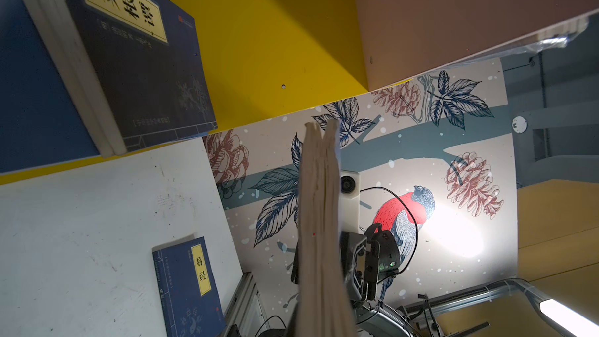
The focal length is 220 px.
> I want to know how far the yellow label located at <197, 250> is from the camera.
It's roughly 460 millimeters from the lens.
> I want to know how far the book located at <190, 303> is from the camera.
It's roughly 406 millimeters from the lens.
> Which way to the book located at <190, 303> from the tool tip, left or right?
Going by the photo, left.
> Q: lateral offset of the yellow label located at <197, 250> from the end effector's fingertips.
241 millimeters left to line up with the yellow label located at <197, 250>.
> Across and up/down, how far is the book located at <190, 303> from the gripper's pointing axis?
In the tool frame, pointing the fingers straight at the book located at <190, 303> calls for a shift of 225 millimeters left and 279 millimeters down.
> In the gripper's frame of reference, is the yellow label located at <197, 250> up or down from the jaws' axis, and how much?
The gripper's vertical error to the yellow label located at <197, 250>, expressed in its own frame, is 237 millimeters down.
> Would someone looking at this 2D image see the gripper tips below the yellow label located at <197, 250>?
Yes.
